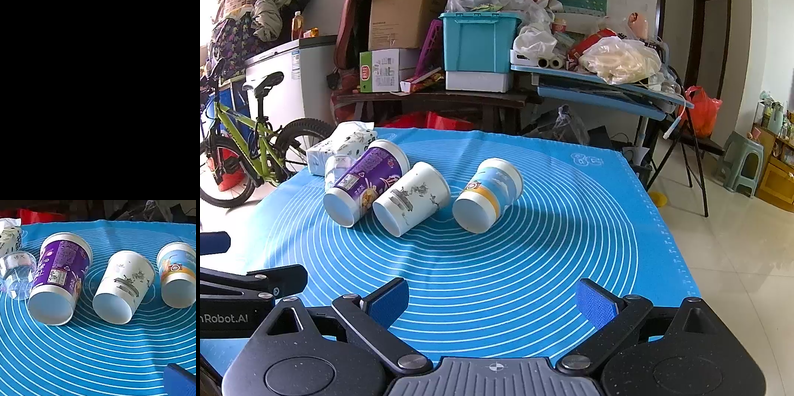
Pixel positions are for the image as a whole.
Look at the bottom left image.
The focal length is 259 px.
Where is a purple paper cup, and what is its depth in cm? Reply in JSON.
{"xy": [60, 282], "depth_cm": 28.9}
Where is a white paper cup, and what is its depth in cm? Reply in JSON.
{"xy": [122, 286], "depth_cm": 28.5}
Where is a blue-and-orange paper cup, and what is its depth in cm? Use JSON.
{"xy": [179, 273], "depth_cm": 31.1}
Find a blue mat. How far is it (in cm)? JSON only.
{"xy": [99, 364], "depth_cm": 25.7}
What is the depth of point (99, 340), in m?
0.287
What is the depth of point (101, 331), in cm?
29.9
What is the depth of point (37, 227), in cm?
60.7
